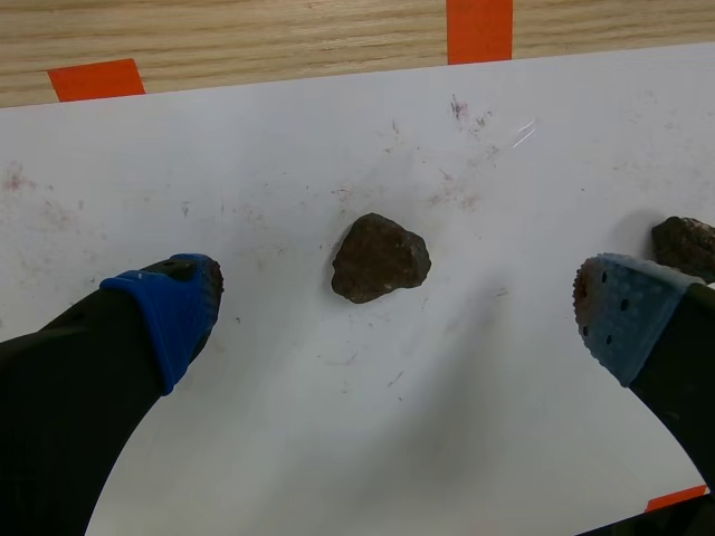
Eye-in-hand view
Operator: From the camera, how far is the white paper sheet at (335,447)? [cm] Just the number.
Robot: 16
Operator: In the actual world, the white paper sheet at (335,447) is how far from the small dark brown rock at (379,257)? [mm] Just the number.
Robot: 78
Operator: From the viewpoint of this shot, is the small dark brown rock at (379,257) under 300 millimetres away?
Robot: yes
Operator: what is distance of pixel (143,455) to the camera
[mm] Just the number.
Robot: 143
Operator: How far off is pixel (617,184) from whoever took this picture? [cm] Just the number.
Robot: 15
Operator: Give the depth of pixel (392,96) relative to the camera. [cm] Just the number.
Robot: 12
